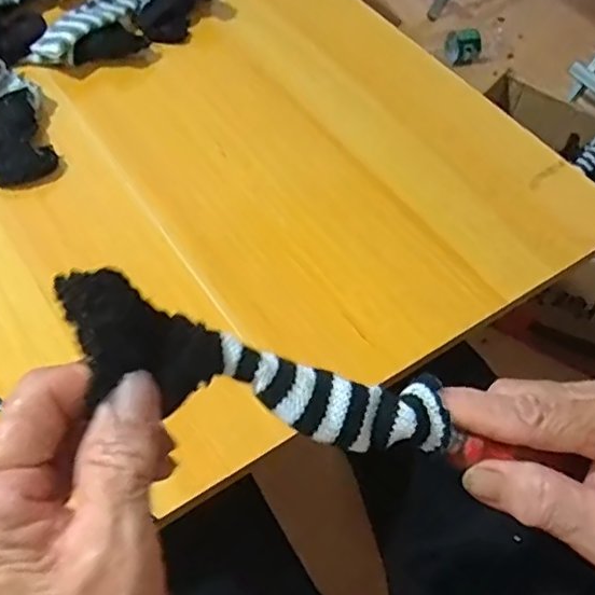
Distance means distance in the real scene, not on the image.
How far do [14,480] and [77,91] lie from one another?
1.346 feet

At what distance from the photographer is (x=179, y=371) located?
0.22 metres

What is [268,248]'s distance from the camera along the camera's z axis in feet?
1.44

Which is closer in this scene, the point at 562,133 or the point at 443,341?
the point at 443,341

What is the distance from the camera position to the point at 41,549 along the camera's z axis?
0.607ft

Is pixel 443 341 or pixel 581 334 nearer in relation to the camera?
pixel 443 341

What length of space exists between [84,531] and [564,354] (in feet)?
2.93

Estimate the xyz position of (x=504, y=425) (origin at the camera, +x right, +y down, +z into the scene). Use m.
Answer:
(0.081, 0.050, 0.253)

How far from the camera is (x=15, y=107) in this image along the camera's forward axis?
1.606ft

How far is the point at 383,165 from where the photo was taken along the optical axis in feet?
1.62

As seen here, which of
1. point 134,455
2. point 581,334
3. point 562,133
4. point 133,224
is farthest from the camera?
point 562,133

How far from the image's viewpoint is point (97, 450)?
20.0 cm

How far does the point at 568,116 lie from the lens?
1.04 metres

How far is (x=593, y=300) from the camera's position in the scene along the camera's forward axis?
0.87 metres

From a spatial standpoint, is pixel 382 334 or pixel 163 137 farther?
pixel 163 137

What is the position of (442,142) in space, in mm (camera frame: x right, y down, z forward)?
(112, -119, 503)

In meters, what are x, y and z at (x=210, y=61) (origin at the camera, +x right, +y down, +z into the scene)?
(-0.072, -0.196, 0.546)

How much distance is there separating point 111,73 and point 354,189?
22.6cm

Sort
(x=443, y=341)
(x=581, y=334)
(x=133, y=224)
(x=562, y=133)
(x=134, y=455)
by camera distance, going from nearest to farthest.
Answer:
1. (x=134, y=455)
2. (x=443, y=341)
3. (x=133, y=224)
4. (x=581, y=334)
5. (x=562, y=133)

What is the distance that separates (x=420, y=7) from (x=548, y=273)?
128.5 centimetres

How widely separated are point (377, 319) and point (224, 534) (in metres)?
0.16

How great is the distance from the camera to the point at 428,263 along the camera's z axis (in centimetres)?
44.1
